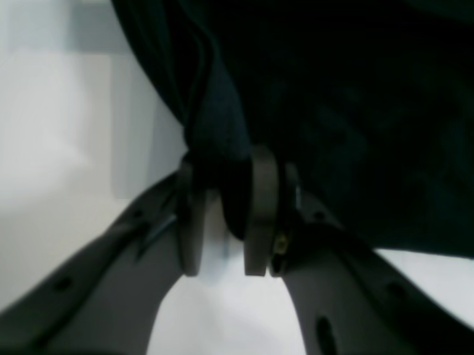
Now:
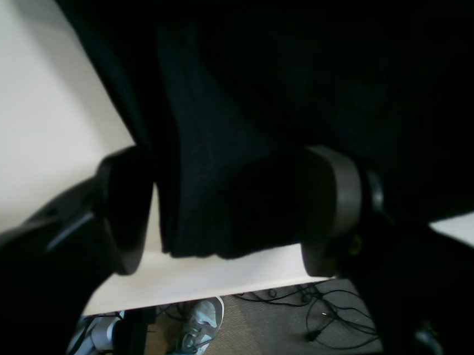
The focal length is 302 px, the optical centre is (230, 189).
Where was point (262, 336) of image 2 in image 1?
out of view
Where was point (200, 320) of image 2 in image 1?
out of view
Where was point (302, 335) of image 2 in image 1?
out of view
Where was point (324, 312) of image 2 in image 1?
out of view
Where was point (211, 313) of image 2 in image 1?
out of view
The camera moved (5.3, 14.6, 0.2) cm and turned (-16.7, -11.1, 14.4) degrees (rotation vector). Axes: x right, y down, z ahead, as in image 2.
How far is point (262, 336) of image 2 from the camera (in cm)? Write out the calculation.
Match in image 1: out of view, so can't triangulate
Depth by eye ≈ 98.2 cm
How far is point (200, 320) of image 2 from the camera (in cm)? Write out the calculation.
Match in image 1: out of view, so can't triangulate
Depth by eye ≈ 92.6 cm
